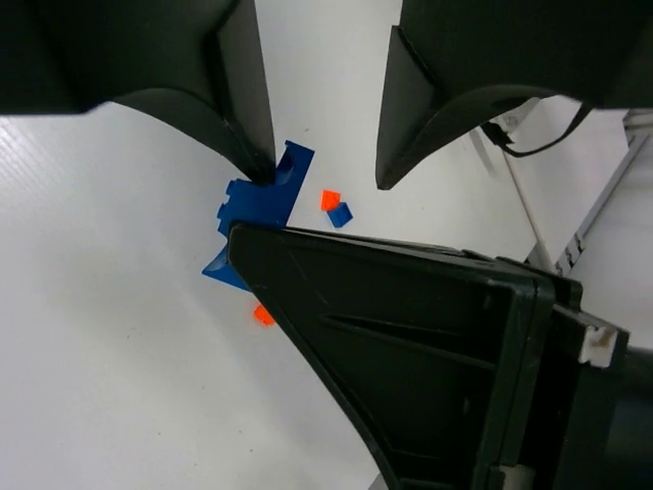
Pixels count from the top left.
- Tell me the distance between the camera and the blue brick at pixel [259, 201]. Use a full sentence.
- Along the camera's viewing axis, the blue brick at pixel [259, 201] is 131 mm out.
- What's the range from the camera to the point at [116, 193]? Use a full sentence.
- The point at [116, 193] appears at a camera distance of 247 mm.
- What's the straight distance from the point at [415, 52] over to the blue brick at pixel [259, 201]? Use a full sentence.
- Between the point at [415, 52] and the blue brick at pixel [259, 201], the distance is 70 mm.
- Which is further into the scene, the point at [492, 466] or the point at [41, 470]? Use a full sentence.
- Of the point at [492, 466] and the point at [41, 470], the one sitting further away is the point at [41, 470].
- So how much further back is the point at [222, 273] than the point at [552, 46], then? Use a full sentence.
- The range offset of the point at [222, 273] beyond the point at [552, 46] is 94 mm.
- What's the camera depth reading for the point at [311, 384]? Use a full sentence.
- Measured from the camera, the point at [311, 384] is 338 mm away.
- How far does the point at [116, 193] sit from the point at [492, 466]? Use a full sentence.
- Measured point to point, the point at [492, 466] and the point at [116, 193] are 239 mm apart.
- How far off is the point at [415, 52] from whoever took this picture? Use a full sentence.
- In this image, the depth of the point at [415, 52] is roughly 78 mm.
